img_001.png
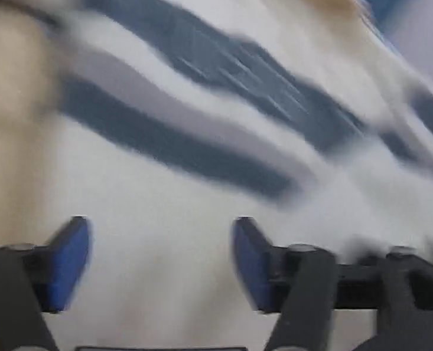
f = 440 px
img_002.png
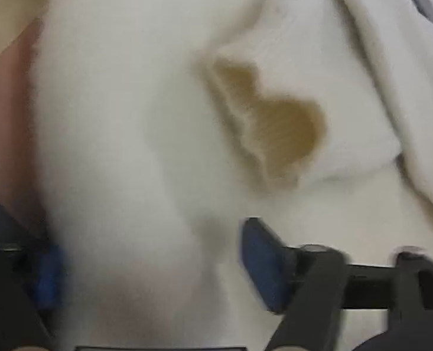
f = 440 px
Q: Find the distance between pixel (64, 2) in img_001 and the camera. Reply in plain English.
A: Close to 25.0cm.
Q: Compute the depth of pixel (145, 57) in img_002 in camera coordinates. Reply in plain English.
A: It's roughly 15.2cm from the lens.
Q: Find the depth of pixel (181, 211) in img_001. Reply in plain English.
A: I'd estimate 21.5cm.
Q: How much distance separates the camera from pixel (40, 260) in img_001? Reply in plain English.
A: The camera is 10.1cm from pixel (40, 260) in img_001.
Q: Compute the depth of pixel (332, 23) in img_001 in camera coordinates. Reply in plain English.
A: 51.1cm.
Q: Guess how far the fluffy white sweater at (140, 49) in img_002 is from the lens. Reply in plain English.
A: 15.1cm, roughly.
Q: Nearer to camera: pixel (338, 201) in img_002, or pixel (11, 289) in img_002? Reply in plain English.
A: pixel (11, 289) in img_002
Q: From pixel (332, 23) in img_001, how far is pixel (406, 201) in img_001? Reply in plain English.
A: Somewhere around 25.6cm.
